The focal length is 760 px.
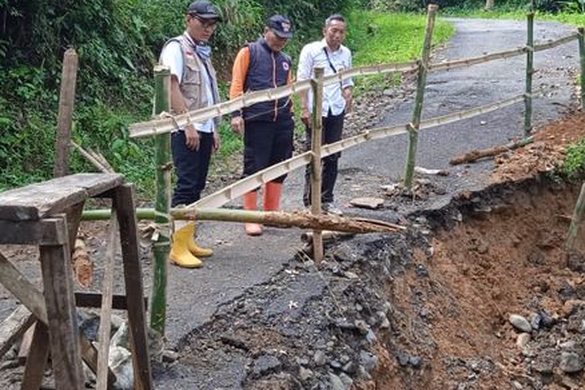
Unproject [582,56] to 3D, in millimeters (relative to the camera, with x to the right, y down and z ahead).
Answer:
(3188, -1515, 8244)

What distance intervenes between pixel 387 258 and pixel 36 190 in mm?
3309

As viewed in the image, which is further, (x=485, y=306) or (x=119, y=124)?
(x=119, y=124)

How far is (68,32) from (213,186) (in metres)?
2.50

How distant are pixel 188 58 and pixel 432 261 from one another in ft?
7.75

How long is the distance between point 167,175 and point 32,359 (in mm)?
1080

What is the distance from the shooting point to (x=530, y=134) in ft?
26.4

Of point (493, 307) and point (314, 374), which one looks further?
point (493, 307)

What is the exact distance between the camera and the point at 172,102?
4646 millimetres

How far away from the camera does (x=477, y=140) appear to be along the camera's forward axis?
823cm

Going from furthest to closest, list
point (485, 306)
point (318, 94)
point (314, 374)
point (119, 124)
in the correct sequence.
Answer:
point (119, 124), point (485, 306), point (318, 94), point (314, 374)

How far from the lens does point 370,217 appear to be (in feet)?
19.4

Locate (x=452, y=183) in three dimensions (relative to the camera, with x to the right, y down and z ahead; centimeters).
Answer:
(142, -10, 680)

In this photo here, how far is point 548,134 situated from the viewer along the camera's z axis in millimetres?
7975

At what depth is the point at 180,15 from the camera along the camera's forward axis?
33.0 feet

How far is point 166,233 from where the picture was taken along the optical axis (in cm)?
365

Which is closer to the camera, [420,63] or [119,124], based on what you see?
[420,63]

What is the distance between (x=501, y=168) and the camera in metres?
7.07

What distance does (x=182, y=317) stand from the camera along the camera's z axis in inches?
168

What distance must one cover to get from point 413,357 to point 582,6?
60.8ft

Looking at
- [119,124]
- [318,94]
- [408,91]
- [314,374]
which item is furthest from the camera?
[408,91]

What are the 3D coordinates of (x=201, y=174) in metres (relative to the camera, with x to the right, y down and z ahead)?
(-0.60, -0.14, 5.00)

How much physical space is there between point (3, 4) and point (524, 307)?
557 centimetres
